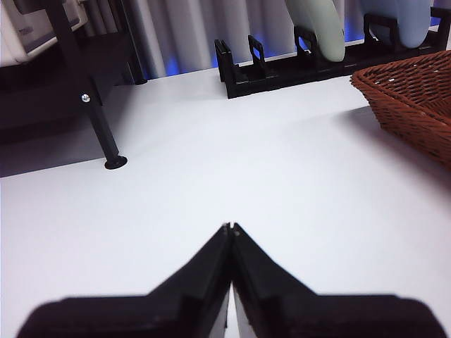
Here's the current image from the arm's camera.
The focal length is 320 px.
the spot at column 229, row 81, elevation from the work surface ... 2.5 centimeters
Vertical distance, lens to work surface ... 20.4 centimeters
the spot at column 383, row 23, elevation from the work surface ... 6.5 centimeters
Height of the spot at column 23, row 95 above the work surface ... 11.2 centimeters
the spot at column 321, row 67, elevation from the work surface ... 1.9 centimeters
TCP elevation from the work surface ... 10.9 centimeters
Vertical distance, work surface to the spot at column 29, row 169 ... 0.0 centimeters
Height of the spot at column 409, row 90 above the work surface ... 2.7 centimeters
